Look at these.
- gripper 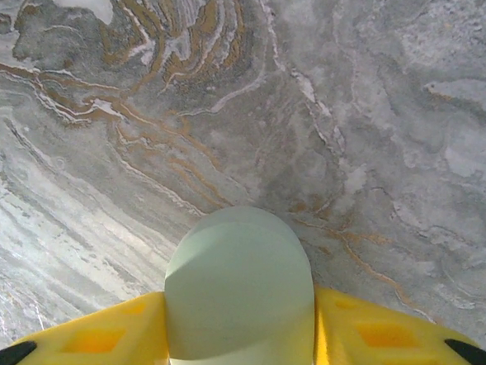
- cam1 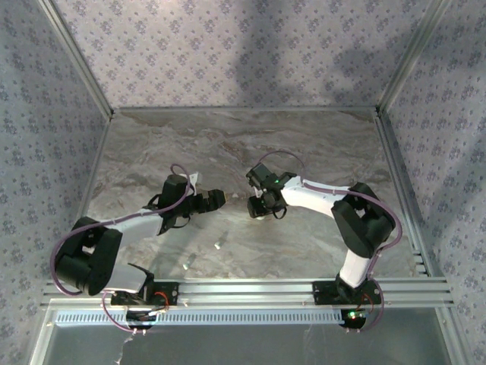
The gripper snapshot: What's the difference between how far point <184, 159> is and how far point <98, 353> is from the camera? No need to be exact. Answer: 0.05 metres
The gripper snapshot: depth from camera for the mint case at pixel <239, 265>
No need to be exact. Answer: 0.08 metres
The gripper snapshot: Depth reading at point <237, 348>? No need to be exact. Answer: 0.08 metres
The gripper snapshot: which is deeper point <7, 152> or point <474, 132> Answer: Point <7, 152>
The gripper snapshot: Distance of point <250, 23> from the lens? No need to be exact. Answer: 0.10 metres
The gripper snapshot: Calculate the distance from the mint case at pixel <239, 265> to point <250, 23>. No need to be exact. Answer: 0.07 metres
